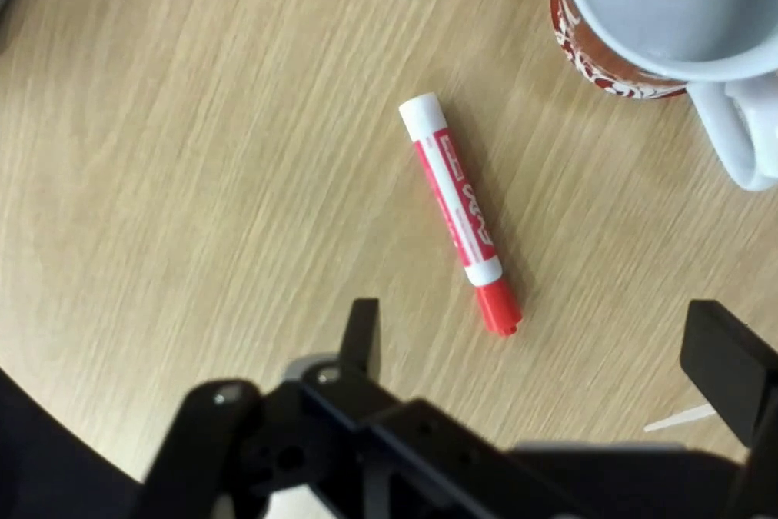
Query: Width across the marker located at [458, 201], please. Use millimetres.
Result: 17
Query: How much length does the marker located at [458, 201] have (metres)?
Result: 0.119
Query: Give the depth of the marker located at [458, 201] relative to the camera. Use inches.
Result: 10.3
